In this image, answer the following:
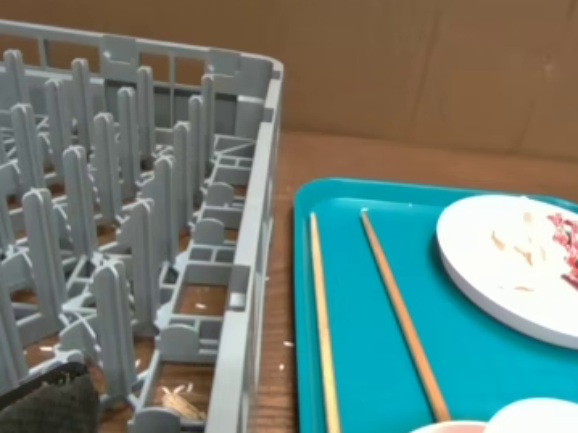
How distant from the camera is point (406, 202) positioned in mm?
490

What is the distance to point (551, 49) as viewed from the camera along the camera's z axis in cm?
55.5

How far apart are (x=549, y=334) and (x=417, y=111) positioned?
1.094 feet

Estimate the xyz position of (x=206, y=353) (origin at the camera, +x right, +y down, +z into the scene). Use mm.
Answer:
(-46, 79, 311)

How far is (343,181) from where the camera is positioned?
48.2cm

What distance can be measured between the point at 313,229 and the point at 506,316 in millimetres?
164

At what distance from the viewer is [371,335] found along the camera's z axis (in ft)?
1.11

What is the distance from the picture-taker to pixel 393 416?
11.38 inches

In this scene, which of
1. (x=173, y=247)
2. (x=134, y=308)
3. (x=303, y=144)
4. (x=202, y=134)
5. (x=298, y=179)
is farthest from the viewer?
(x=303, y=144)

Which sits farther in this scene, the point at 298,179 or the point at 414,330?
the point at 298,179

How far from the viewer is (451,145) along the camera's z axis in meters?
0.63

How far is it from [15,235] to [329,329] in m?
0.23

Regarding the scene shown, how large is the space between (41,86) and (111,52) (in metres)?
0.07

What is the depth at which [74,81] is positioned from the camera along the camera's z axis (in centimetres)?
46.6

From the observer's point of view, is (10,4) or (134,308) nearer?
(134,308)

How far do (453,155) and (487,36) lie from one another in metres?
0.14

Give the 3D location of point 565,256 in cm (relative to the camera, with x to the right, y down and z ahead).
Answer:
(23.6, 3.5, 42.1)

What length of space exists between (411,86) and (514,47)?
122 millimetres

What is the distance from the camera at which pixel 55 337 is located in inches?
12.63

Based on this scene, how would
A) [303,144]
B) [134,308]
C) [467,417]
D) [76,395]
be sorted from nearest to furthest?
[76,395]
[467,417]
[134,308]
[303,144]

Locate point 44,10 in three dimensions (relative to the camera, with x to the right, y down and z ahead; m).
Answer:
(-0.244, -0.208, 0.551)

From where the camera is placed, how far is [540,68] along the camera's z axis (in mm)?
568

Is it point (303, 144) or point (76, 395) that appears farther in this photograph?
point (303, 144)
